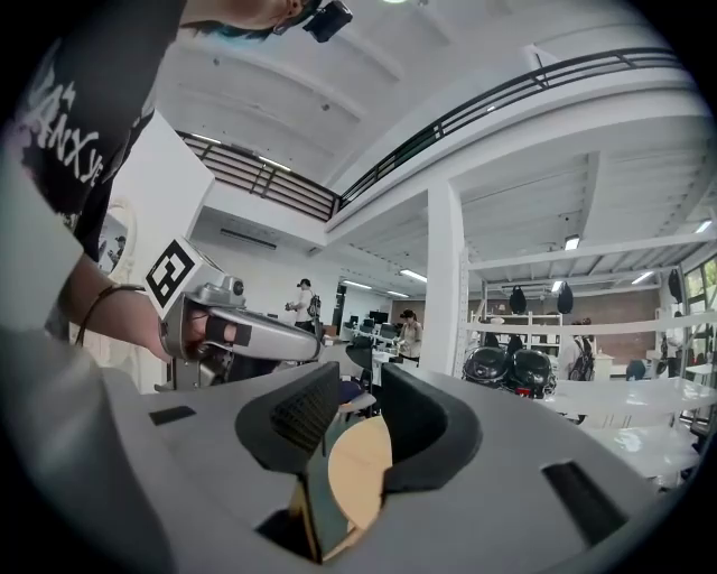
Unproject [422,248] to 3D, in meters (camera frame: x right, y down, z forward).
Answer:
(1.300, -0.719, 3.241)

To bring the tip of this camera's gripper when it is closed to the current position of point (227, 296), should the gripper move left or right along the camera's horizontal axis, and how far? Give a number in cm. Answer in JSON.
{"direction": "left", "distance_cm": 15.0}

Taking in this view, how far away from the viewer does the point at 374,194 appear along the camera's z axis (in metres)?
2.030

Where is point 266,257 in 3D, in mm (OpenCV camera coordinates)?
(-2231, -652, 3796)

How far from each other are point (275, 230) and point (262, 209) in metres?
0.453

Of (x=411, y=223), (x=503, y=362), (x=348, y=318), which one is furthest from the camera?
(x=348, y=318)

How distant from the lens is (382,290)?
549.7cm

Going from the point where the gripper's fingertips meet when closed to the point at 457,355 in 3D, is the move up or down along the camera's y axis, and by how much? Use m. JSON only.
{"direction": "down", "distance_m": 0.446}

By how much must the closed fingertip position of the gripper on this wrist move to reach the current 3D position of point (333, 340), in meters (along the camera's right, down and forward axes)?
(-0.665, 1.467, 4.330)

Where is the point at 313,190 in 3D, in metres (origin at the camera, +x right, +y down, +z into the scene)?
(-0.962, -2.015, 3.299)

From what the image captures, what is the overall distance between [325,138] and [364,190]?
3.017 m

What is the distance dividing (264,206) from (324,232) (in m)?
1.237

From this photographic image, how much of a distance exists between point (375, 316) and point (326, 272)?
87.29 inches

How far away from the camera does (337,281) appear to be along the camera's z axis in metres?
4.904

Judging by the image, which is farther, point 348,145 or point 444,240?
point 348,145

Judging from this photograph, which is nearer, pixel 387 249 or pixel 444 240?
pixel 444 240

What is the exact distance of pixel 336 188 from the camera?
5043 mm

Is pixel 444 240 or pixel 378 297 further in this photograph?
pixel 378 297

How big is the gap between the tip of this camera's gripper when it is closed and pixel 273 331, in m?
0.088

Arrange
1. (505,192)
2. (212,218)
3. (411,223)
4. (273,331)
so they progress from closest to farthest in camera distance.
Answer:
(273,331) < (505,192) < (411,223) < (212,218)

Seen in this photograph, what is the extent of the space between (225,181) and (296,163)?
360.9cm

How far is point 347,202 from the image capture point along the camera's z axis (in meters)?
3.379

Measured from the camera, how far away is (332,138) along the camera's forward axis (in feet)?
13.296

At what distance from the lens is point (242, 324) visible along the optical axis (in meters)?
0.143

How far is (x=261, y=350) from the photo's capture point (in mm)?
147

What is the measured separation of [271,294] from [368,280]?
2877 mm

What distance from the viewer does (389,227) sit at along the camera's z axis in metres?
2.677
